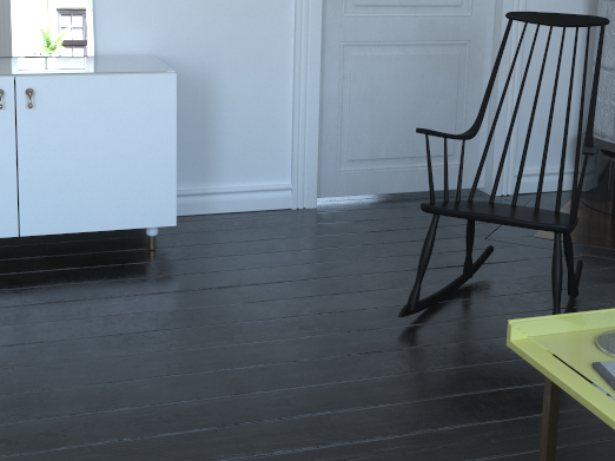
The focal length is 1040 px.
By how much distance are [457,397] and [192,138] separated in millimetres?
2087

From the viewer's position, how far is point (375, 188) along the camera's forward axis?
16.6 ft

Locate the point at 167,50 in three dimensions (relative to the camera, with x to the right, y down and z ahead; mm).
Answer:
(-611, -788, 4493)

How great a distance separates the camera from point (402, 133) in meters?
5.02

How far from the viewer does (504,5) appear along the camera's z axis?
4910mm

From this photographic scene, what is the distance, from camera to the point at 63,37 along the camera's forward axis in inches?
169

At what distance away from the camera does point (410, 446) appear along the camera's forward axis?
273 centimetres

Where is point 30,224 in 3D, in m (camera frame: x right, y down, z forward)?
(-1.05, -0.03, 3.96)

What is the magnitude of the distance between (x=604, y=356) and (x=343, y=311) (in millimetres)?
7489

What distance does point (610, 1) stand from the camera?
474cm

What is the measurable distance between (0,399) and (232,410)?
644mm

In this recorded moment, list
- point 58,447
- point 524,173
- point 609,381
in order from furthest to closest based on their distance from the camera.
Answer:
point 609,381
point 524,173
point 58,447

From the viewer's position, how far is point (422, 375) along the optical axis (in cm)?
314

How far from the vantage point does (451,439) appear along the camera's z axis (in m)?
2.77

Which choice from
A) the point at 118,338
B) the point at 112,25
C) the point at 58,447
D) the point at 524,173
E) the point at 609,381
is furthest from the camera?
the point at 609,381

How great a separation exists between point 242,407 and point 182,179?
194 centimetres

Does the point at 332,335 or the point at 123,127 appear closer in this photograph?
the point at 332,335

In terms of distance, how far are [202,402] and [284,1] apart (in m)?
2.24

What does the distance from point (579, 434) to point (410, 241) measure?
1.71m

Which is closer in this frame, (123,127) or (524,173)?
(123,127)

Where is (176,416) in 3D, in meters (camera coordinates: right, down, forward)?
(-0.35, 0.50, 2.86)

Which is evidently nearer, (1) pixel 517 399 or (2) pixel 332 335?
(1) pixel 517 399

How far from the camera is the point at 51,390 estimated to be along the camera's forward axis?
2.99m
